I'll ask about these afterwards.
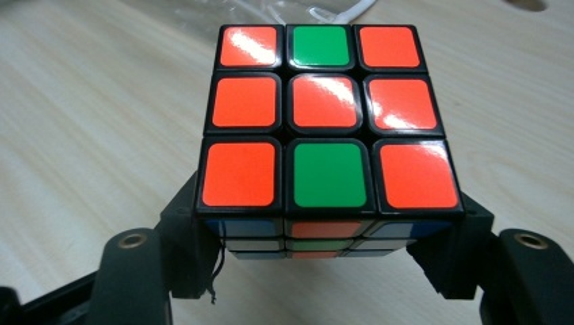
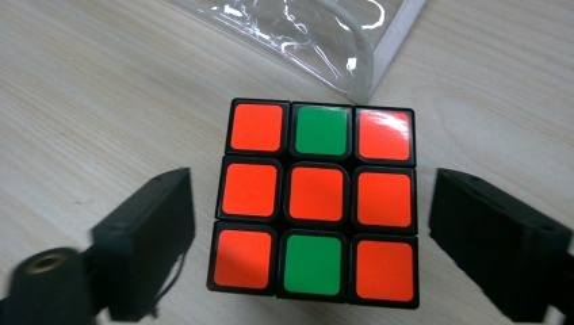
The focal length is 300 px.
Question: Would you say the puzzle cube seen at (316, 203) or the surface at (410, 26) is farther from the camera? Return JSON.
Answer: {"result": "surface at (410, 26)"}

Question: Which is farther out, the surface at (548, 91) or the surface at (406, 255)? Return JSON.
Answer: {"result": "surface at (548, 91)"}

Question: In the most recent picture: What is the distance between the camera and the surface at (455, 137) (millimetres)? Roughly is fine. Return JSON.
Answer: {"result_mm": 143}

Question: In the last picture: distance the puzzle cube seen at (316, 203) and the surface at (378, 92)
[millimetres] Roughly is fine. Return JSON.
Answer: {"result_mm": 92}

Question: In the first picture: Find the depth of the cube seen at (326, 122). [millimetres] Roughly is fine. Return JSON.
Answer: {"result_mm": 69}

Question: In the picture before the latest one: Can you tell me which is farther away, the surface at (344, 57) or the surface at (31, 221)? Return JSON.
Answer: {"result": "surface at (31, 221)"}

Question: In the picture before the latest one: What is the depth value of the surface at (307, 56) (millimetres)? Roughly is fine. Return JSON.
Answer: {"result_mm": 79}

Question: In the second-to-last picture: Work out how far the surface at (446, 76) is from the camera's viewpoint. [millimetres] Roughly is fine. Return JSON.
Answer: {"result_mm": 239}

